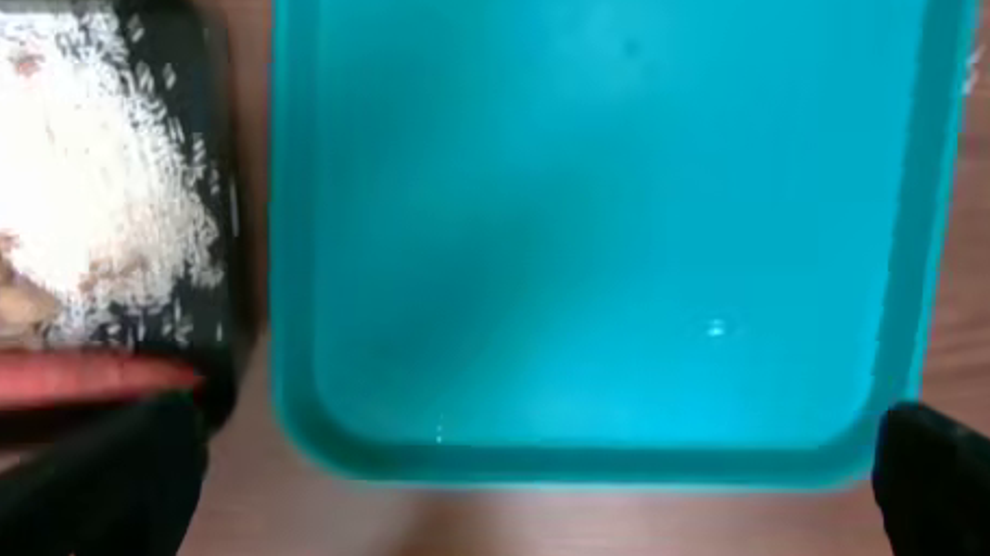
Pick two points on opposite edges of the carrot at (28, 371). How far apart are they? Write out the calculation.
Actual size: about 2.5 cm
Endpoints: (27, 350), (30, 409)
Apparent size = sqrt((30 - 27)^2 + (409 - 350)^2) = 59 px
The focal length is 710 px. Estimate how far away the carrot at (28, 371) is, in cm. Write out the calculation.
Distance from the camera = focal length * actual size / apparent size = 710 * 2.5 / 59 = 30.1 cm
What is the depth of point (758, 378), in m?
0.345
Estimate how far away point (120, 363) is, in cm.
30.5
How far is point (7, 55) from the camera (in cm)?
29.3
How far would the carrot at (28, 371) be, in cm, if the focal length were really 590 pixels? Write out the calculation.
Distance from the camera = focal length * actual size / apparent size = 590 * 2.5 / 59 = 25.0 cm
